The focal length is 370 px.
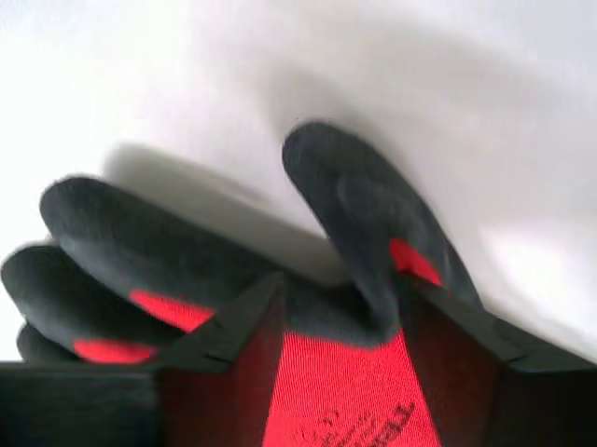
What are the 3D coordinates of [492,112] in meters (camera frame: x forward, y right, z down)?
(0.127, 0.065, -0.040)

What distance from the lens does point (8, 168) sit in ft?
0.42

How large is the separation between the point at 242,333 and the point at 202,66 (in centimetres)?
9.3

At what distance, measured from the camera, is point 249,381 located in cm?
6.5

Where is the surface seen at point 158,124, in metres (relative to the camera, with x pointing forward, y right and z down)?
(0.126, -0.052, -0.035)

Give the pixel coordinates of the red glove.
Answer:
(340, 392)

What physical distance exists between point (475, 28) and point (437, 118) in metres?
0.03

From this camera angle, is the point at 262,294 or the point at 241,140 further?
the point at 241,140

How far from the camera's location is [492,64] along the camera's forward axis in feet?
0.40

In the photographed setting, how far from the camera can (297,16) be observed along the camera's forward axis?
4.57 inches

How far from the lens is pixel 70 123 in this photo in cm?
12.5

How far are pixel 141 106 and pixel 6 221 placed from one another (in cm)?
7.0

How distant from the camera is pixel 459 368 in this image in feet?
0.23

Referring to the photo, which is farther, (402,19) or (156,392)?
(402,19)

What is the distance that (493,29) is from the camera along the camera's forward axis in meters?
0.12

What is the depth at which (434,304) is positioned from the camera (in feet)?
0.26

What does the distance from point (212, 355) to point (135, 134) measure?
3.82 inches
